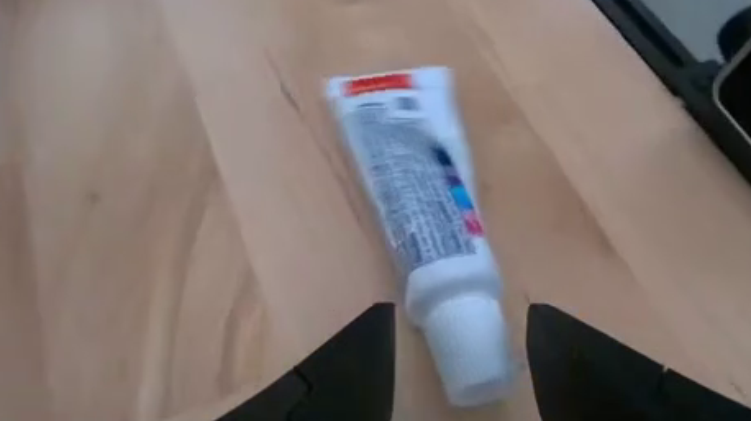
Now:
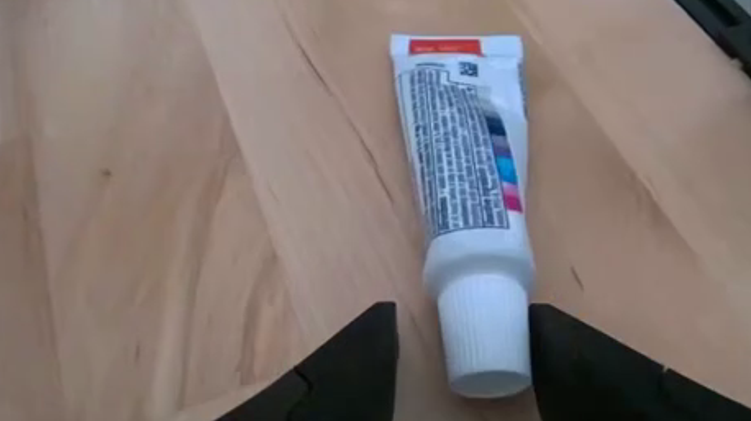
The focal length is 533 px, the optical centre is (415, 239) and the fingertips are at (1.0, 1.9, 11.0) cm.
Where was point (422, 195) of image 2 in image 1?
[389, 231]
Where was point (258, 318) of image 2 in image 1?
[237, 333]
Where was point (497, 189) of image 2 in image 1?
[459, 218]
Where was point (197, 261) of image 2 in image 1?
[180, 279]
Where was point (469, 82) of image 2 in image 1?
[410, 116]
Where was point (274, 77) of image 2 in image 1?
[254, 106]
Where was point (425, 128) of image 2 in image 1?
[380, 168]
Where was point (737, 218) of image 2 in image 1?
[674, 246]
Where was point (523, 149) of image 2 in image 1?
[471, 174]
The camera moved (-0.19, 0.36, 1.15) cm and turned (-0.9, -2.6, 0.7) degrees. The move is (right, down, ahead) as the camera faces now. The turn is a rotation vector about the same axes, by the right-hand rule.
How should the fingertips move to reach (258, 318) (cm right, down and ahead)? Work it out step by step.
In image 1: (237, 333)
Lens distortion: small
Corrected for the turn = (237, 333) rotated by (0.9, 2.6, -0.7) degrees = (265, 325)
Parallax in x = 265 − 258 = 7 px, too small to triangulate
Depth ≈ 10.9 cm
Right of the camera = (x − centre x) × depth / focal length = (258 − 415) × 10.9 / 533 = -3.2 cm
Down from the camera = (y − centre y) × depth / focal length = (318 − 239) × 10.9 / 533 = 1.6 cm
Offset = (right, down, depth) − fingertips = (-3.2, 1.6, 10.9) − (1.0, 1.9, 11.0) = (-4.2, -0.3, -0.1) cm
Would the fingertips close on that exact spot? maybe
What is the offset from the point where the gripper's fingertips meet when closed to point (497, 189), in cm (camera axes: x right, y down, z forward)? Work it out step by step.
In image 1: (459, 218)
Lens distortion: small
Corrected for the turn = (459, 218) rotated by (0.9, 2.6, -0.7) degrees = (483, 209)
Parallax in y = 209 − 189 = 20 px
Pixels from centre = 209 − 239 = -30 px
Depth = (focal length × move down − pixels from centre × move ahead) / parallax = (533 × 0.36 − (-30) × 1.15) / 20 = (191.88 − (-34.5)) / 20 = 226.38 / 20 = 11.3 cm
Right of the camera = (x − centre x) × depth / focal length = (497 − 415) × 11.3 / 533 = 1.7 cm
Down from the camera = (y − centre y) × depth / focal length = (189 − 239) × 11.3 / 533 = -1.1 cm
Offset = (right, down, depth) − fingertips = (1.7, -1.1, 11.3) − (1.0, 1.9, 11.0) = (0.7, -3.0, 0.3) cm
Would the fingertips close on that exact spot? no
